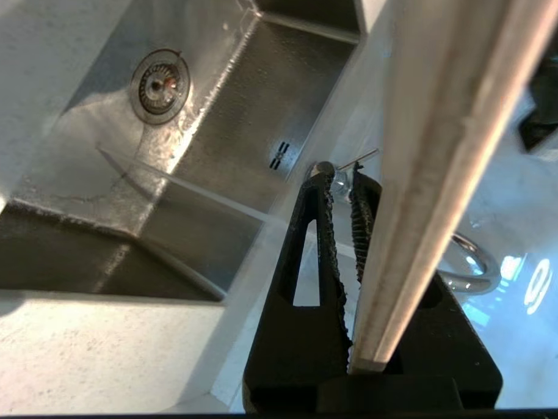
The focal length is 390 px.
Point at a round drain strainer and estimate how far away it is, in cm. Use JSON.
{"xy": [160, 85], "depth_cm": 57.1}
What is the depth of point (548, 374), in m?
0.56
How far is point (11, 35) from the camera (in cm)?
20.3
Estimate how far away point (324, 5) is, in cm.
61.9
